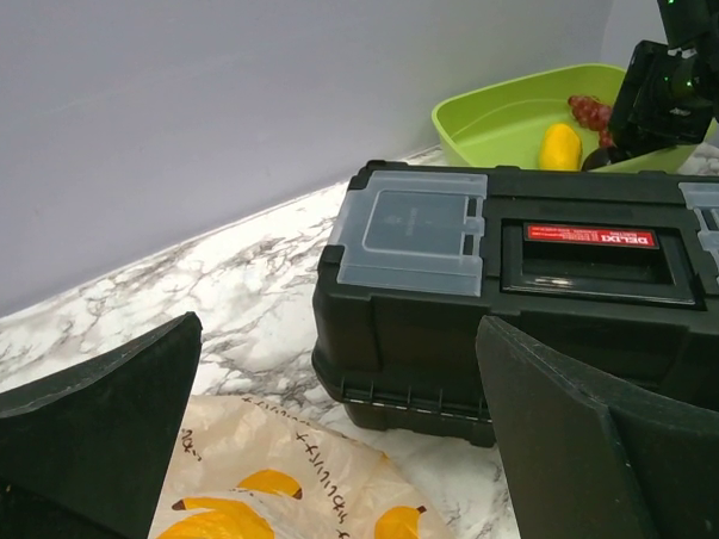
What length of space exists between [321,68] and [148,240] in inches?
14.09

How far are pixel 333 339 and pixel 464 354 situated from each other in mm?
99

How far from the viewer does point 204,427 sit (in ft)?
1.071

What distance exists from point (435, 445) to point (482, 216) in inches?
9.11

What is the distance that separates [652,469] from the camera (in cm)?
6.3

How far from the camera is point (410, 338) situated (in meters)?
0.344

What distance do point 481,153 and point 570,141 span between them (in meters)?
0.145

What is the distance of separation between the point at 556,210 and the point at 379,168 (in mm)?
158

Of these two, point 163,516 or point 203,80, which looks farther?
point 203,80

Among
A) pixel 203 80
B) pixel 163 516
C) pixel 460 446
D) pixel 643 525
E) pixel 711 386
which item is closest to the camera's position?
pixel 643 525

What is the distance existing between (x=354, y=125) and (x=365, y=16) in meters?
0.158

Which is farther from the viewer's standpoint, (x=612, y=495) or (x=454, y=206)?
(x=454, y=206)

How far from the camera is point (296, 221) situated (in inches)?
28.42

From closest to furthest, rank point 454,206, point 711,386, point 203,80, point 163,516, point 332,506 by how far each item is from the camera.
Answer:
point 163,516 → point 711,386 → point 332,506 → point 454,206 → point 203,80

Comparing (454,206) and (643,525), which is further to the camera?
(454,206)

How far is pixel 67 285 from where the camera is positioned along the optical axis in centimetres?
67.5

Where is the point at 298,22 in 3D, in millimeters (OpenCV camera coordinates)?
(-79, -322, 603)

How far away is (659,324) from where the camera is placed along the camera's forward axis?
28.8 cm

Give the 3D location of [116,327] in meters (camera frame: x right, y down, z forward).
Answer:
(-0.321, 0.076, 0.610)

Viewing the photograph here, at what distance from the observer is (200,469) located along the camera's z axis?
0.311 meters

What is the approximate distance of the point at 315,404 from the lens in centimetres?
50.2

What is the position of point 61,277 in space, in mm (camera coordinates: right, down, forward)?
(-431, 11, 667)

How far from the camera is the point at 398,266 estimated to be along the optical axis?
0.344 metres
